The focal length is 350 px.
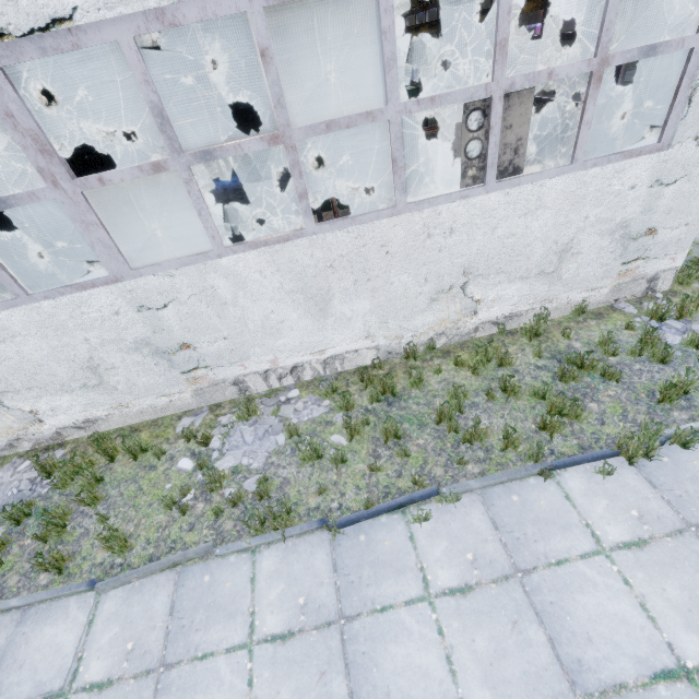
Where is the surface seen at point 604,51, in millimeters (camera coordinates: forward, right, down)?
(4188, 3056, -3566)

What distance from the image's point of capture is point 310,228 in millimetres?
4914

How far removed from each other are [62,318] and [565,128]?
35.4ft

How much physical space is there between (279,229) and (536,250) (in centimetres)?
700

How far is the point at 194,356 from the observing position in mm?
5898

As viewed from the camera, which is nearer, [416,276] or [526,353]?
[416,276]

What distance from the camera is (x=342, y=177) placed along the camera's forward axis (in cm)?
1609

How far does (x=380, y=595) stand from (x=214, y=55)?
100 ft

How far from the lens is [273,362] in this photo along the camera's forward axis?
6266mm

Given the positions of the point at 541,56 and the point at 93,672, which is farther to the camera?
the point at 541,56

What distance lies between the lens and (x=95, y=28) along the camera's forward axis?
132 inches

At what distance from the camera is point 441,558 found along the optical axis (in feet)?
13.4

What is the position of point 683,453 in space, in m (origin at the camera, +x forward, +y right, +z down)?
(4.49, 4.28, 1.34)

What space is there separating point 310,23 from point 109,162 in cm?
2198

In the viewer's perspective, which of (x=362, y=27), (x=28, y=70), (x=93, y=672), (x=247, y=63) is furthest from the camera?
(x=247, y=63)

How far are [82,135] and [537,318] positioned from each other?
35.5 ft

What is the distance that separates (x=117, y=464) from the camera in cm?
595

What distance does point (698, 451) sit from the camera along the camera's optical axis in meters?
4.48

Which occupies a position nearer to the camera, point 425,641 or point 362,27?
point 425,641

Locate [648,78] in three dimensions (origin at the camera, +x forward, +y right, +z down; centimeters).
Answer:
(2091, 1787, -1624)

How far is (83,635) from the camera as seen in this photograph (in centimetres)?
413

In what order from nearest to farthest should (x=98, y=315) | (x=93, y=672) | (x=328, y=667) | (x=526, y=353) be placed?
(x=328, y=667) → (x=93, y=672) → (x=98, y=315) → (x=526, y=353)

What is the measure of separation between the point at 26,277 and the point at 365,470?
35.4ft
